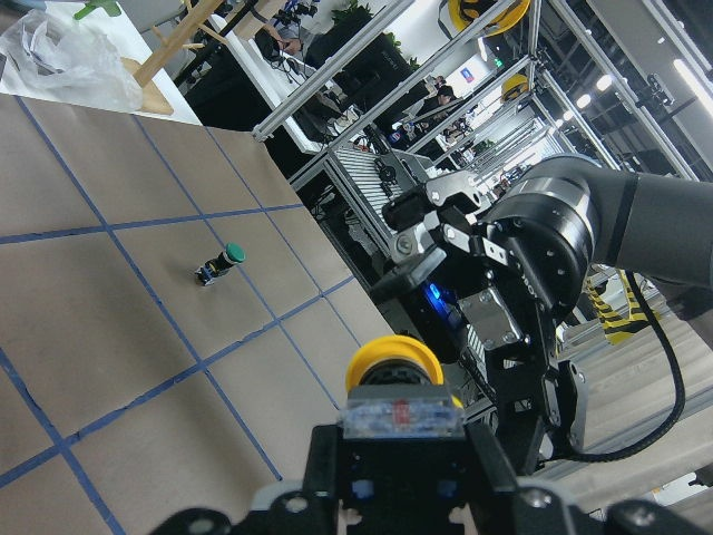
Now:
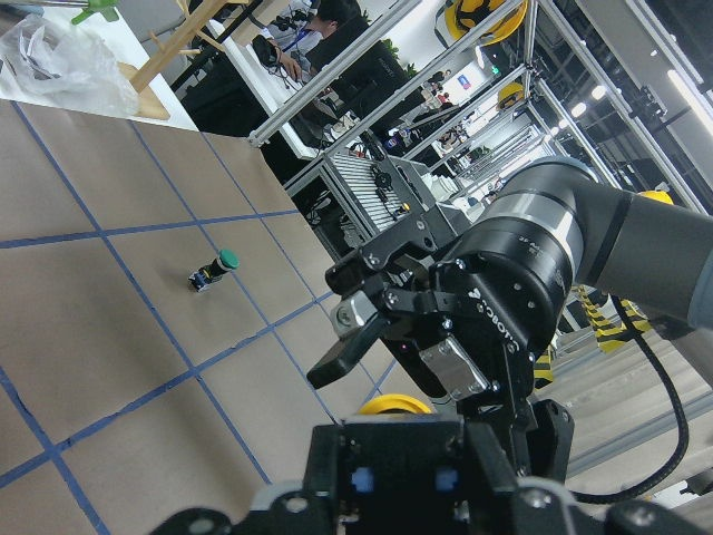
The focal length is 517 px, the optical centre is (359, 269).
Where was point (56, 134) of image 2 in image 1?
[60, 129]
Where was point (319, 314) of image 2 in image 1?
[325, 307]
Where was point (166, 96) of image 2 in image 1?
[170, 91]
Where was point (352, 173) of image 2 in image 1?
[357, 167]
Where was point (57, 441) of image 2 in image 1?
[66, 435]
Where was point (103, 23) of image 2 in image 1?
[105, 18]
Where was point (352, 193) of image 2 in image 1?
[357, 187]
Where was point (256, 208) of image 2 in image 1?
[261, 203]
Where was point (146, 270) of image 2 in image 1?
[152, 264]
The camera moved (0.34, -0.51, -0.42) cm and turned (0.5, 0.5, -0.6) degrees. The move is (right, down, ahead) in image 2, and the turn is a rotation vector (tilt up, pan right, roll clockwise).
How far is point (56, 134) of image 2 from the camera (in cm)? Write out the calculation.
Same point in image 1: (60, 129)
Lens distortion: small
Without the rotation = (60, 129) rotated by (-0.5, -0.5, 0.6) degrees = (56, 130)
Shift in y = 130 - 134 = -4 px, too small to triangulate
Depth by eye ~ 78.3 cm
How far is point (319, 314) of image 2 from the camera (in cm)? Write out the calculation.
Same point in image 1: (325, 307)
Lens distortion: small
Without the rotation = (325, 307) rotated by (-0.5, -0.5, 0.6) degrees = (320, 311)
Shift in y = 311 - 314 = -3 px, too small to triangulate
Depth by eye ~ 115.3 cm
